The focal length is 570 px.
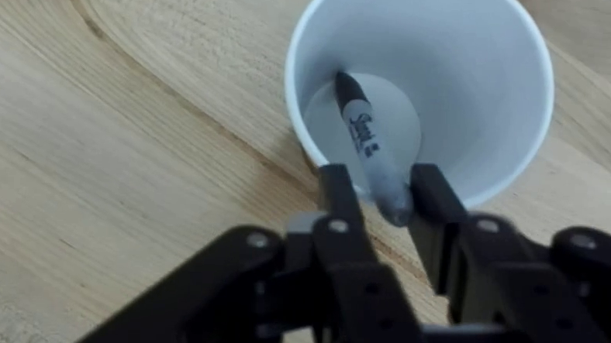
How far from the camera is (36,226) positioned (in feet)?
0.895

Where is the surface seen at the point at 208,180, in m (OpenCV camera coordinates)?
(-0.049, 0.004, 0.285)

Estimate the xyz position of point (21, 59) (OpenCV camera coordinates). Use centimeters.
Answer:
(-14.5, -5.7, 28.1)

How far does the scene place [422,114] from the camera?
284 mm

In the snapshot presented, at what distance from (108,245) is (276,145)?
96mm

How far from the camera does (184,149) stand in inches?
11.23

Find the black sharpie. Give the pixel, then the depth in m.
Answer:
[371, 143], 0.192 m

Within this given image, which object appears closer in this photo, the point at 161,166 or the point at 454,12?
the point at 454,12

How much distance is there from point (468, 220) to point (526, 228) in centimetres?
18.3

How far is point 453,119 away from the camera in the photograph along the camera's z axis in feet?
0.826

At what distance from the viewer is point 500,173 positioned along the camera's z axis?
19.1 centimetres

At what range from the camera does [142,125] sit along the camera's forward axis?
11.19 inches

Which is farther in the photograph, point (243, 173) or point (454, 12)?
point (243, 173)

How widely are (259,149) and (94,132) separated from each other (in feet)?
0.273

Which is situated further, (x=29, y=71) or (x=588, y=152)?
(x=588, y=152)

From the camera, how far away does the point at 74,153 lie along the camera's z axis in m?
0.279

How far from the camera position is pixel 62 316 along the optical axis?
269 mm

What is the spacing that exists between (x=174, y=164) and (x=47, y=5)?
107 mm
